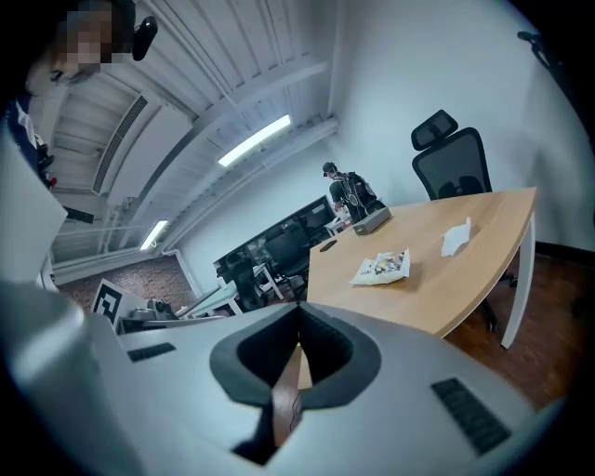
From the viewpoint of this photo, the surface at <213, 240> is 360.1 cm away.
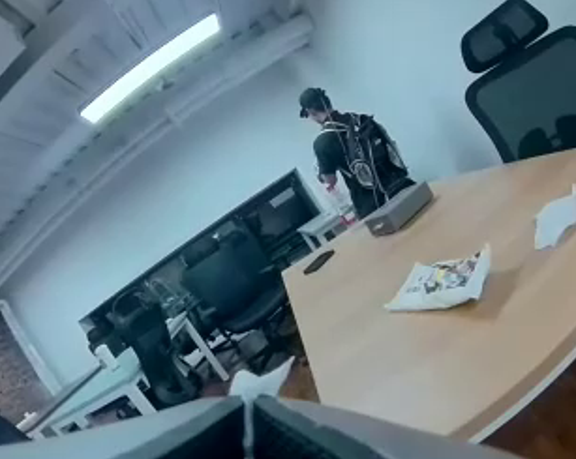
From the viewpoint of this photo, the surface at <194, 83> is 261.7 cm away.
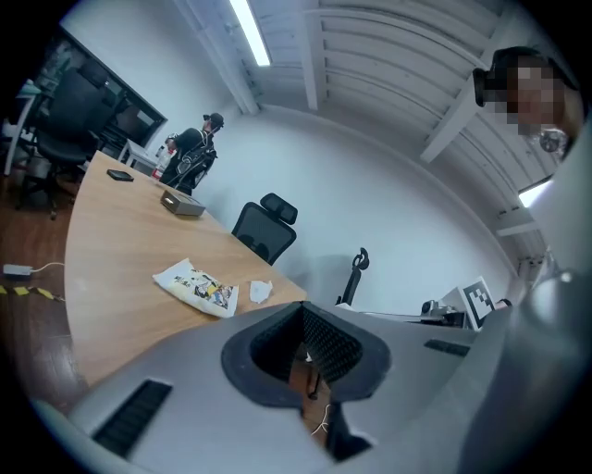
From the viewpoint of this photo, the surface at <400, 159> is 146.2 cm away.
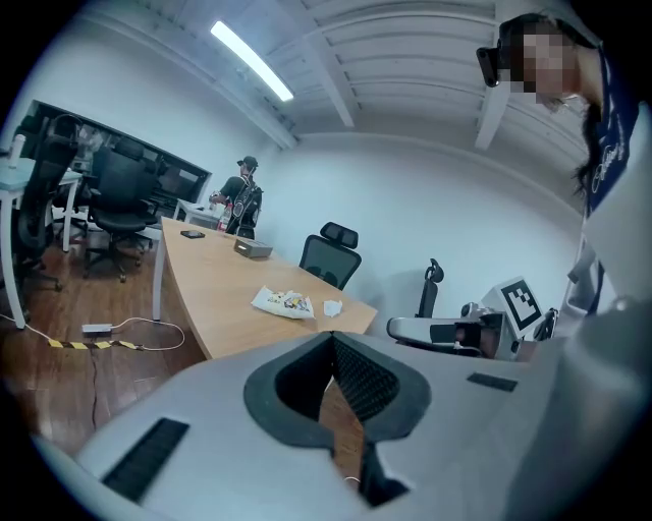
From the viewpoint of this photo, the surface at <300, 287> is 69.4 cm away.
